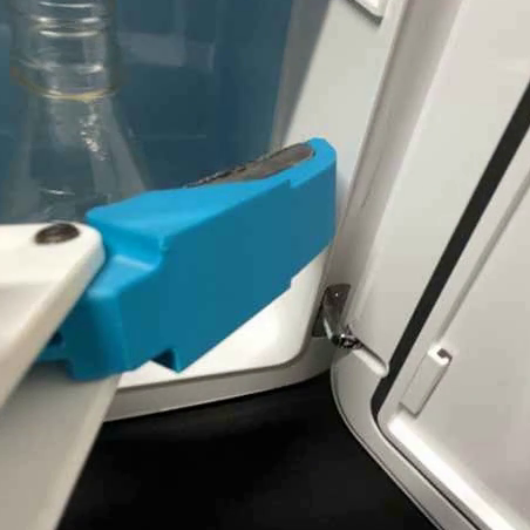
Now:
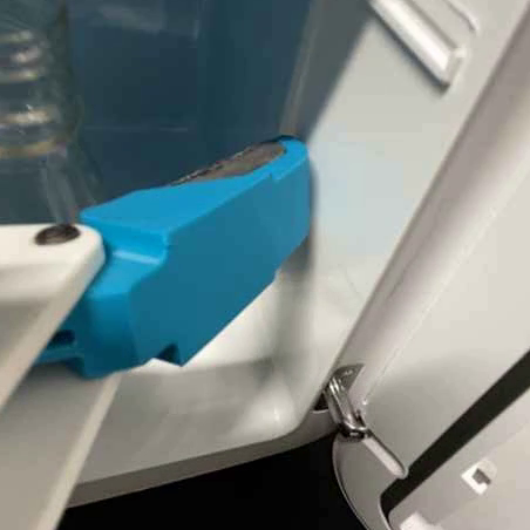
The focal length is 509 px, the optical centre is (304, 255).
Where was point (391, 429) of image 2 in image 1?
[373, 334]
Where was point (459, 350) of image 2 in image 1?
[414, 238]
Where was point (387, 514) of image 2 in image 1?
[376, 415]
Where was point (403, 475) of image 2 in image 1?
[386, 372]
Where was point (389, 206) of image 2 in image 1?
[352, 126]
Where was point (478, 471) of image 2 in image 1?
[442, 350]
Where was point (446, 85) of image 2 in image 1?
[380, 18]
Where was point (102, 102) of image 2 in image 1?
[130, 111]
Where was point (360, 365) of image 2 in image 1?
[347, 285]
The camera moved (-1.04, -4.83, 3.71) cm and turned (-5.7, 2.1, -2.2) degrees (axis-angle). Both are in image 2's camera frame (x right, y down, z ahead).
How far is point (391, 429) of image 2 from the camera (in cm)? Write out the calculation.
Same point in image 1: (373, 334)
Lens distortion: small
Corrected for the turn = (373, 334) rotated by (5.7, -2.1, 2.2) degrees = (351, 285)
Parallax in y = 285 - 429 = -144 px
Pixels from centre = 285 - 255 = 30 px
Depth = (focal length * move down - pixels from centre * move ahead) / parallax = (509 * (-4.83) - 30 * 3.71) / (-144) = (-2458.47 - 111.3) / (-144) = -2569.77 / (-144) = 17.8 cm
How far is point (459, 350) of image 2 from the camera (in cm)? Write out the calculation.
Same point in image 1: (414, 238)
Lens distortion: small
Corrected for the turn = (414, 238) rotated by (5.7, -2.1, 2.2) degrees = (397, 191)
Parallax in y = 191 - 350 = -159 px
Pixels from centre = 191 - 255 = -64 px
Depth = (focal length * move down - pixels from centre * move ahead) / parallax = (509 * (-4.83) - (-64) * 3.71) / (-159) = (-2458.47 - (-237.44)) / (-159) = -2221.03 / (-159) = 14.0 cm
